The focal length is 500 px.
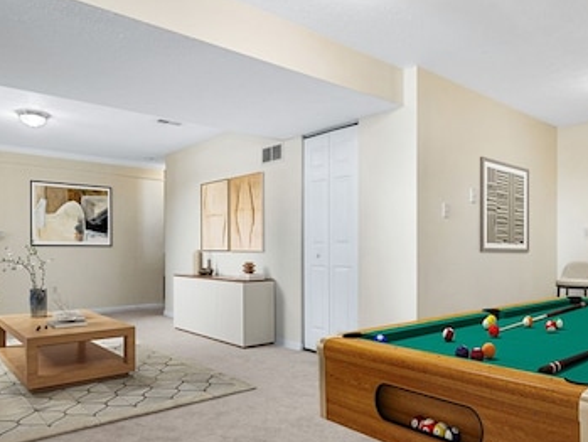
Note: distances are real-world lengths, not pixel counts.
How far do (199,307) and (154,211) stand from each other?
3516 mm

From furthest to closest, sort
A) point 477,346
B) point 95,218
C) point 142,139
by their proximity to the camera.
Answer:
1. point 95,218
2. point 142,139
3. point 477,346

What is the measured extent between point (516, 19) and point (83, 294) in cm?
741

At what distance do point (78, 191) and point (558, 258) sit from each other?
714cm

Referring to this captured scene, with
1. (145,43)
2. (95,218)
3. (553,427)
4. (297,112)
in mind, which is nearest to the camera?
(553,427)

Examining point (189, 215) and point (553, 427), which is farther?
point (189, 215)

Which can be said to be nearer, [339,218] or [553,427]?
[553,427]

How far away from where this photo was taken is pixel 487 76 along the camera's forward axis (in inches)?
167

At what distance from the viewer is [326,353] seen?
1.72m

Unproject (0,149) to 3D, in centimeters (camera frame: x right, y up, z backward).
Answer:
(-415, 101, -765)

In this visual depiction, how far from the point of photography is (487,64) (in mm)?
3966

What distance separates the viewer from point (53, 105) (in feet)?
18.5

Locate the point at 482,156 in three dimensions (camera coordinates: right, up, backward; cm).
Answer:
(184, 63, -469)

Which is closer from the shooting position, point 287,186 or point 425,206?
point 425,206

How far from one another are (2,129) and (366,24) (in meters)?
5.35

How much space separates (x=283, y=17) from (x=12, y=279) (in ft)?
20.1

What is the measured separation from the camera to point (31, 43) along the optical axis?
3.16 metres

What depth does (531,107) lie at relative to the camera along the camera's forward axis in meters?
5.03

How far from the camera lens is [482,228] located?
15.2 ft

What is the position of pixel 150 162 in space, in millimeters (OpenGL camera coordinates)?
(-2427, 987, -8958)

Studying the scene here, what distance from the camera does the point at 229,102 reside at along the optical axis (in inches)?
169

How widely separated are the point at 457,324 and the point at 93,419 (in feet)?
7.68

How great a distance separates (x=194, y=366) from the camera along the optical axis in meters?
4.50
